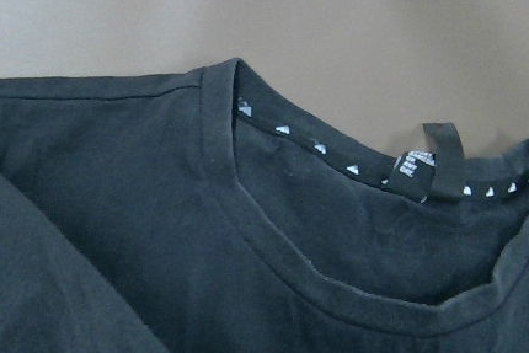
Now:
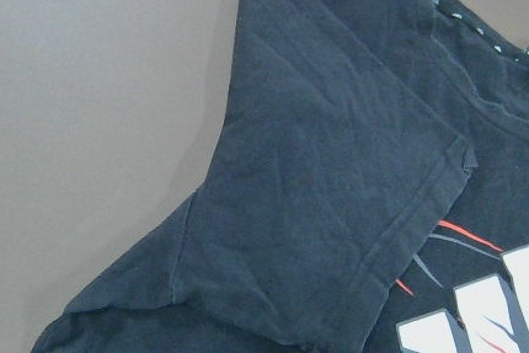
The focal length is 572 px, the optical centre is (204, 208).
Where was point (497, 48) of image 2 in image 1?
[352, 169]
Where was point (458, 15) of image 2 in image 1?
[283, 128]
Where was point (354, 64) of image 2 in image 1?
[85, 279]
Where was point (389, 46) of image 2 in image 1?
[155, 222]
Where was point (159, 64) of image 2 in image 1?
out of view
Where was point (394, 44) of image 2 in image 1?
[165, 217]
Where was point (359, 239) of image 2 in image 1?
out of view
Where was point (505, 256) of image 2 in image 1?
out of view
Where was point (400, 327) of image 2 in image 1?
out of view
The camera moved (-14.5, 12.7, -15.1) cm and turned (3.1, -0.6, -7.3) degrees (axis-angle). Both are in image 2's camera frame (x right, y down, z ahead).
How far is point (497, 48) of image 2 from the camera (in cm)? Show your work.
Match in image 1: (352, 169)
Lens distortion: small
Corrected for the turn = (352, 169) rotated by (-3.1, 0.6, 7.3) degrees = (360, 219)
Shift in y = 219 − 48 = 171 px
Pixels from centre = 219 − 208 = 11 px
Depth = (focal length × move down − pixels from centre × move ahead) ÷ shift = (572 × 12.7 − 11 × (-15.1)) ÷ 171 = (7264.4 − (-166.1)) ÷ 171 = 7430.5 ÷ 171 = 43.5 cm
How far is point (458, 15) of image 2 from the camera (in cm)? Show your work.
Match in image 1: (283, 128)
Lens distortion: small
Corrected for the turn = (283, 128) rotated by (-3.1, 0.6, 7.3) degrees = (296, 170)
Shift in x = 296 − 458 = -162 px
Pixels from centre = 296 − 204 = 92 px
Depth = (focal length × move right − pixels from centre × move ahead) ÷ shift = (572 × (-14.5) − 92 × (-15.1)) ÷ (-162) = (-8294 − (-1389.2)) ÷ (-162) = -6904.8 ÷ (-162) = 42.6 cm
